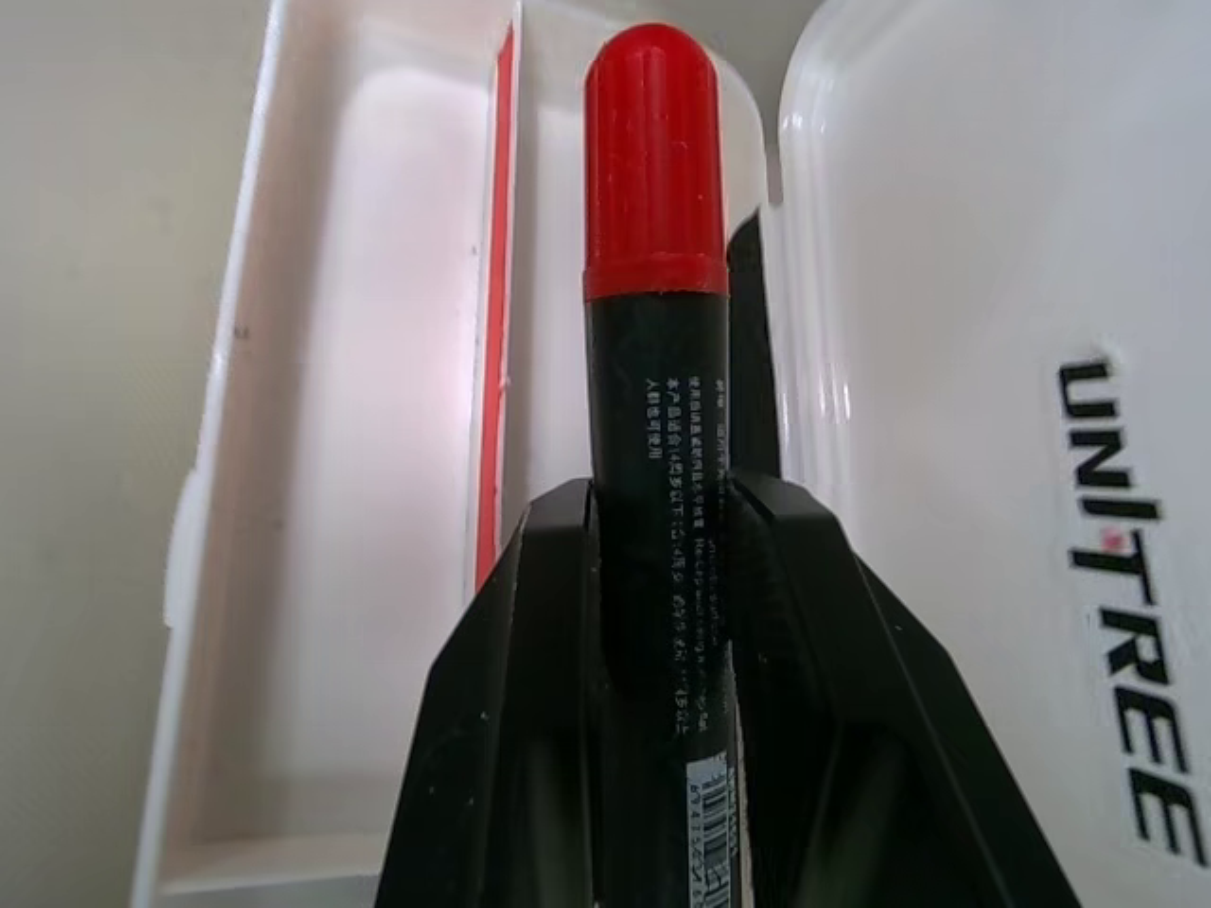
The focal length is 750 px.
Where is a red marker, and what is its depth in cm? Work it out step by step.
Position in the image: (653, 180)
Edge pixels: (594, 468), (726, 465)
Span in the image = √((726 - 594)² + (468 - 465)²) = 132 px
Actual span ≈ 1.6 cm
Depth = focal length · actual span / span in the image = 750 · 1.6 / 132 = 9.1 cm
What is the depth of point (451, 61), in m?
0.17
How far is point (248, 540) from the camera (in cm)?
13.2
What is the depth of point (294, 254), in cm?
14.6
